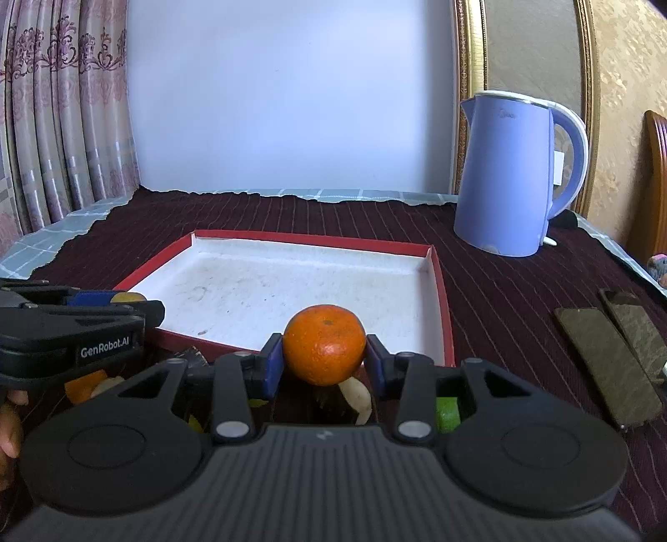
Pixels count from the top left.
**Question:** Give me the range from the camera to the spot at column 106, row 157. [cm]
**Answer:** approx. 97.0 cm

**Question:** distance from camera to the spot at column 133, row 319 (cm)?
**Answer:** approx. 12.5 cm

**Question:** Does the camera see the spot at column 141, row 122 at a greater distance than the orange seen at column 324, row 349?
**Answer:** yes

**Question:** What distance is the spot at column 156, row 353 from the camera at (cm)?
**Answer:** approx. 23.6 cm

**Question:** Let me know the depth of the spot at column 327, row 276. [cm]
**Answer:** approx. 34.4 cm

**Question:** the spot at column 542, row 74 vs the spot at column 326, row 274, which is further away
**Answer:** the spot at column 542, row 74

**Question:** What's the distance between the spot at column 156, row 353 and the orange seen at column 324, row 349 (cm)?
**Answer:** approx. 19.1 cm

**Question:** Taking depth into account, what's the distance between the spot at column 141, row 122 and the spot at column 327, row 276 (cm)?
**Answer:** approx. 112.4 cm

